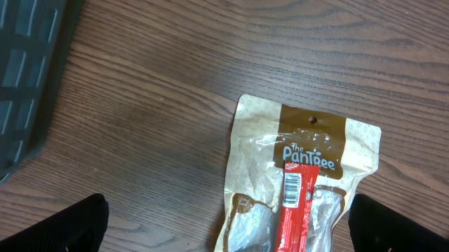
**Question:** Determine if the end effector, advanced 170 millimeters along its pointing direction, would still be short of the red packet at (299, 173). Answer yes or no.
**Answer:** No

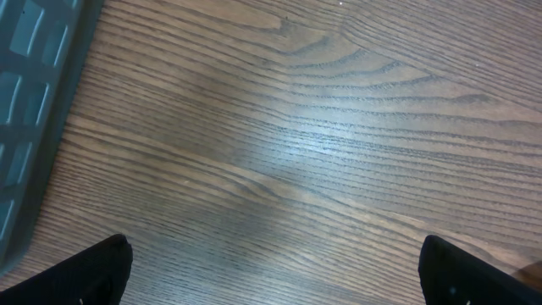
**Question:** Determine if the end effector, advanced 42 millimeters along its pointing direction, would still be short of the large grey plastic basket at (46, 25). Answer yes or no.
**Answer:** Yes

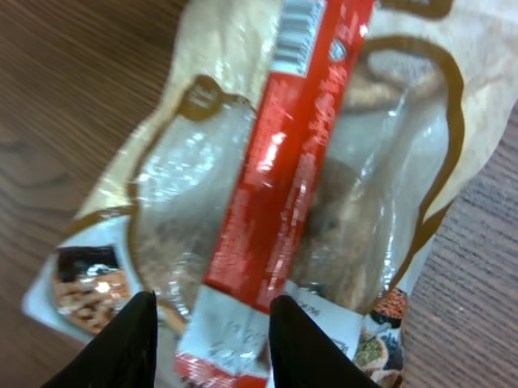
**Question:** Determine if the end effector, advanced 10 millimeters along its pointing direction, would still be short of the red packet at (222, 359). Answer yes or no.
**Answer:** Yes

